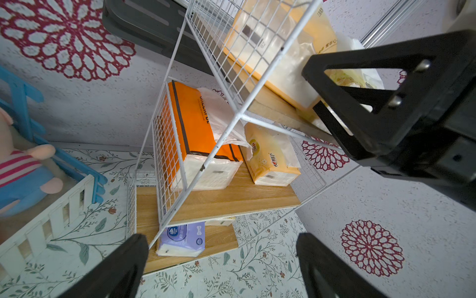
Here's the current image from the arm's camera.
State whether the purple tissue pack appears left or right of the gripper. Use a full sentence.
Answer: To reach the purple tissue pack, the hand has to go left.
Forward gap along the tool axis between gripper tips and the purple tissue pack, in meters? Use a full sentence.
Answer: Along the tool axis, the purple tissue pack sits beyond the tool tip by 0.18 m.
